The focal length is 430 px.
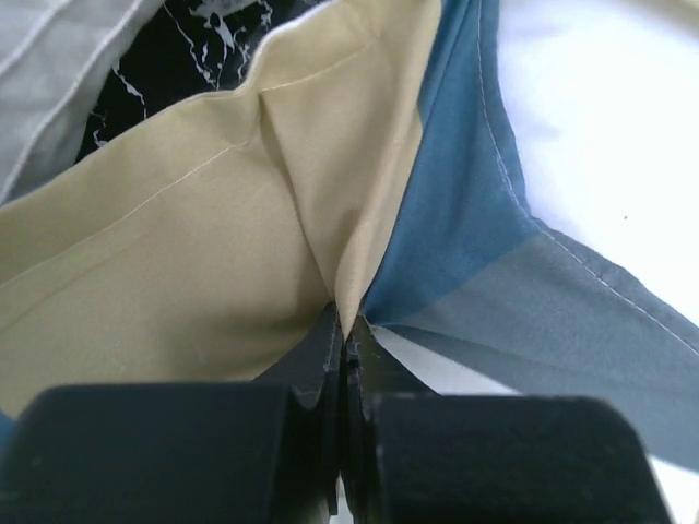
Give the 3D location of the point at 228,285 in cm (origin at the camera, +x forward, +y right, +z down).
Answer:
(16.5, -4.7, 0.8)

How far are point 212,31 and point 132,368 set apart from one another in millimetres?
210

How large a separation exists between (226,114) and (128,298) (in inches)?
3.21

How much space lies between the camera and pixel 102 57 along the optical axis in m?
0.172

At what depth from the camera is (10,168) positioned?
0.153 m

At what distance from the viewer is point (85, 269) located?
16.9cm

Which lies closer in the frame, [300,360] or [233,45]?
[300,360]

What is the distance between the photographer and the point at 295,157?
0.512 ft

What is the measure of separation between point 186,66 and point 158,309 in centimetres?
16.7

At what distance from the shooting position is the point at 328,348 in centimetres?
10.0

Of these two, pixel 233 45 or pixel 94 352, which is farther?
pixel 233 45

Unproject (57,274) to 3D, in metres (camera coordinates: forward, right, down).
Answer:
(0.169, -0.118, 0.003)

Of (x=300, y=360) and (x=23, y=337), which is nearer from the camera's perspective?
(x=300, y=360)

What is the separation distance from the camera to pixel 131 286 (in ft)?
0.549

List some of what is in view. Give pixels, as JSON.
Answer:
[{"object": "plain off-white pillow", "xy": [613, 121]}]

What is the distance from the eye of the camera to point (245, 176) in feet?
0.536

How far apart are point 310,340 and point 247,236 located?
0.230 ft

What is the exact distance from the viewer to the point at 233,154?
163 mm
